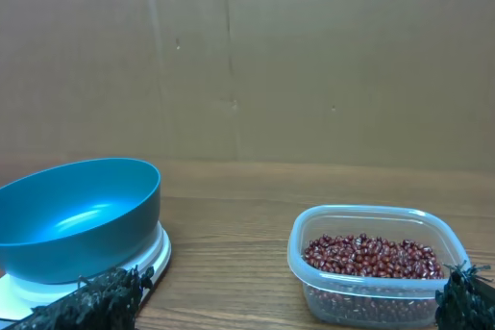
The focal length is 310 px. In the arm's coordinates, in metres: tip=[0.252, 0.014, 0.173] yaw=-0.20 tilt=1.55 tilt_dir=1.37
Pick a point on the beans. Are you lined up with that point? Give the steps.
Beans: at (372, 255)
Going straight down, the gripper lands: below the image
Offset right in the image ≈ 0.078 m
Offset up in the image ≈ 0.177 m
Image right, in the arm's axes = (cos(yaw), sin(yaw)) = (cos(-0.20), sin(-0.20)) = (0.980, -0.199)
Image up, in the arm's axes = (-sin(yaw), cos(yaw)) = (0.199, 0.980)
Move = offset right · image right + offset up · image up = 0.078 · (0.980, -0.199) + 0.177 · (0.199, 0.980) = (0.112, 0.158) m
New position = tip + move = (0.252, 0.014) + (0.112, 0.158) = (0.364, 0.172) m
Distance to move = √(0.112² + 0.158²) = 0.194 m
Lined up (within 0.02 m)? 0.194 ≥ 0.02, so no
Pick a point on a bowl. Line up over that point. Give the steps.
Bowl: at (76, 216)
Going straight down, the gripper lands: below the image
Offset right in the image ≈ -0.266 m
Offset up in the image ≈ 0.241 m
Image right, in the arm's axes = (cos(yaw), sin(yaw)) = (cos(-0.20), sin(-0.20)) = (0.980, -0.199)
Image up, in the arm's axes = (-sin(yaw), cos(yaw)) = (0.199, 0.980)
Move = offset right · image right + offset up · image up = -0.266 · (0.980, -0.199) + 0.241 · (0.199, 0.980) = (-0.213, 0.289) m
New position = tip + move = (0.252, 0.014) + (-0.213, 0.289) = (0.039, 0.303) m
Distance to move = √((-0.213)² + 0.289²) = 0.359 m
Lined up before the move (within 0.02 m)? 0.359 ≥ 0.02, so no
